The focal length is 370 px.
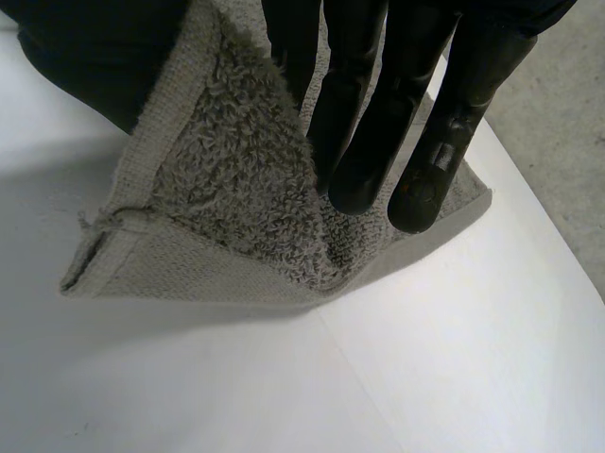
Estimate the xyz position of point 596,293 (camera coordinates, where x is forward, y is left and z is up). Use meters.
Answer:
(0.572, -0.462, -0.108)

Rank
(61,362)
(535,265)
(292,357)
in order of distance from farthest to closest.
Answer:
1. (535,265)
2. (292,357)
3. (61,362)

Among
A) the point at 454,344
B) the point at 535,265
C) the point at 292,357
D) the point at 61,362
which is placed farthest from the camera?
the point at 535,265

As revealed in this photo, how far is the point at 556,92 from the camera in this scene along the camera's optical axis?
52.8 cm

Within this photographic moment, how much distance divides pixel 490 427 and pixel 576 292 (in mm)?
360

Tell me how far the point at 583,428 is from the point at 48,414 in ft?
1.301

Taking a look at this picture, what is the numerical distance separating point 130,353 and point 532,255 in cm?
44.3

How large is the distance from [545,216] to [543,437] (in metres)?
0.399

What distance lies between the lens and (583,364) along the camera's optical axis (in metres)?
0.383

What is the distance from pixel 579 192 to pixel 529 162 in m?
0.080

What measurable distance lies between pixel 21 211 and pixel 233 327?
3.24 inches

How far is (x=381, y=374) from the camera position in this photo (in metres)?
0.181

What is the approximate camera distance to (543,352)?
1.058 ft

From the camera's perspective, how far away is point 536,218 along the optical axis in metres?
0.520

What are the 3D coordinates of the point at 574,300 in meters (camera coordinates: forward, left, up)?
(0.462, -0.345, -0.097)

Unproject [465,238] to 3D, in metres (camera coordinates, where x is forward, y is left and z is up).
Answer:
(0.319, -0.143, -0.013)

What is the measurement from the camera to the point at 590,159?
0.528 meters

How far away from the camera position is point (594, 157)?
1.725 feet

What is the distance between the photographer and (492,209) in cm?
40.5

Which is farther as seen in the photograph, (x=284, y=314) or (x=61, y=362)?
(x=284, y=314)

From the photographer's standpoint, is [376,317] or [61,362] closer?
[61,362]

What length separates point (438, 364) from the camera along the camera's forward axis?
0.213 meters
